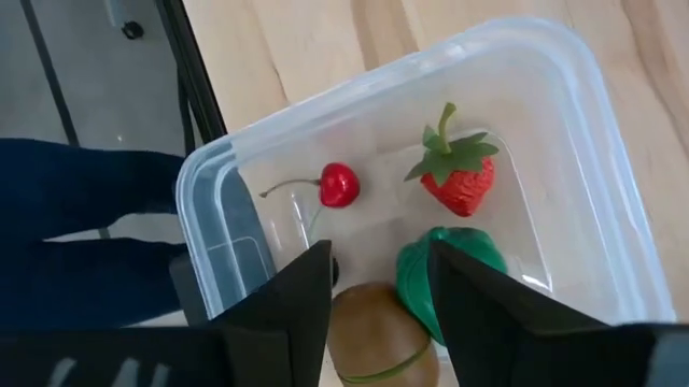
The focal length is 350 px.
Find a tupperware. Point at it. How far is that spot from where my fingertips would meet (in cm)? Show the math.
Where the fingertips would meet: pixel (385, 253), depth ≈ 10.9 cm
Tupperware: pixel (603, 161), depth ≈ 9.9 cm
Ahead = object depth - fingertip depth = 9.9 - 10.9 = -1.0 cm
Right of the fingertips ≈ 6.1 cm
Down from the fingertips ≈ -2.8 cm
Distance = √(ahead² + right² + down²) = √((-1.0)² + 6.1² + (-2.8)²) = 6.8 cm
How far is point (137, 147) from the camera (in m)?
1.448
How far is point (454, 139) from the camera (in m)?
0.177
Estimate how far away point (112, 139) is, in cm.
150.6
